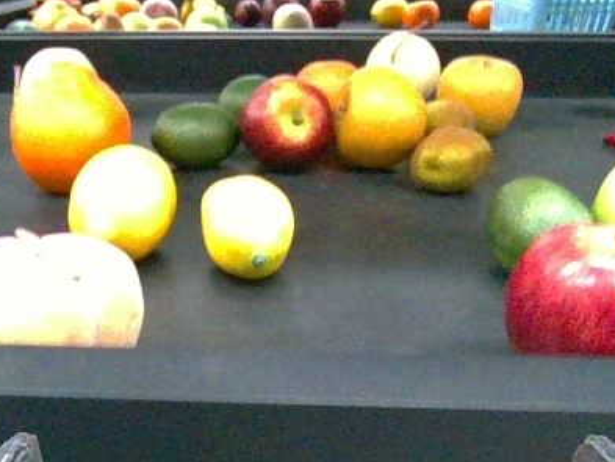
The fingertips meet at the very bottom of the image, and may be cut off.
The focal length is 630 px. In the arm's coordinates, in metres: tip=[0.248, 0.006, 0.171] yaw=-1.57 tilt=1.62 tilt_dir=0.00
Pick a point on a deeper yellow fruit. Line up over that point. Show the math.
Deeper yellow fruit: pixel (122, 198)
Spot straight below the gripper: below the picture
Error right in the picture ≈ -0.087 m
Error up in the picture ≈ 0.287 m
Picture right, in the arm's axes = (cos(yaw), sin(yaw)) = (cos(-1.57), sin(-1.57)) = (0.001, -1.000)
Picture up, in the arm's axes = (-sin(yaw), cos(yaw)) = (1.000, 0.001)
Move = error right · picture right + error up · picture up = -0.087 · (0.001, -1.000) + 0.287 · (1.000, 0.001) = (0.287, 0.087) m
New position = tip + move = (0.248, 0.006) + (0.287, 0.087) = (0.535, 0.093) m
Distance to move = √(0.287² + 0.087²) = 0.300 m
Already lined up (within 0.02 m)? 0.300 ≥ 0.02, so no
